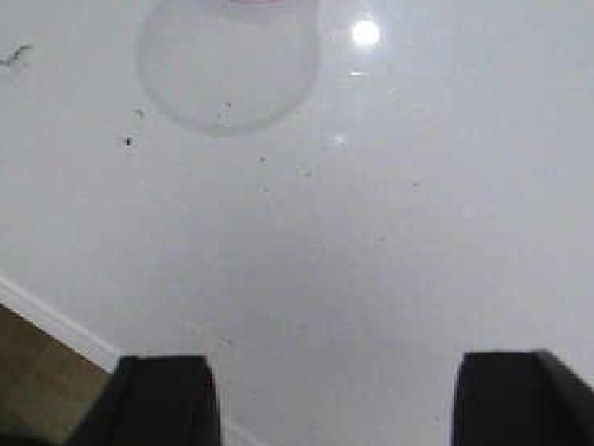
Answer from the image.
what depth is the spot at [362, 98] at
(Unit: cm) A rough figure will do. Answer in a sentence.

The estimated depth of the spot at [362, 98] from the camera is 39 cm.

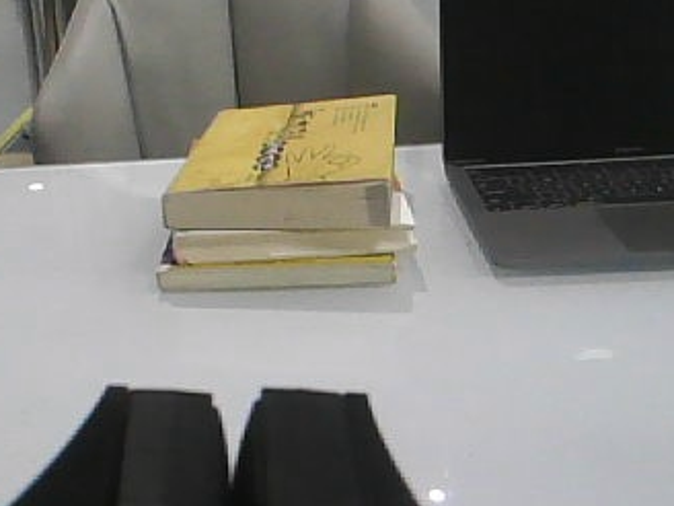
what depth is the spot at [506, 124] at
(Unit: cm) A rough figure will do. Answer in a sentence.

The estimated depth of the spot at [506, 124] from the camera is 82 cm.

